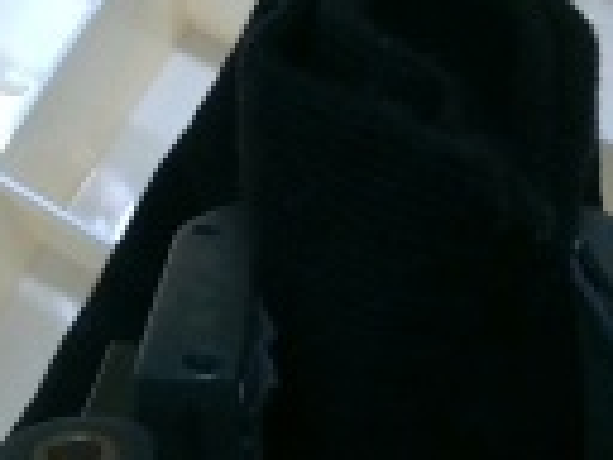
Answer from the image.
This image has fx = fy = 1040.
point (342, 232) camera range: 87 millimetres
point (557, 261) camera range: 91 millimetres
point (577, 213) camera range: 96 millimetres
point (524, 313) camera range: 88 millimetres
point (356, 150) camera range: 86 millimetres
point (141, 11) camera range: 218 millimetres
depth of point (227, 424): 75 millimetres
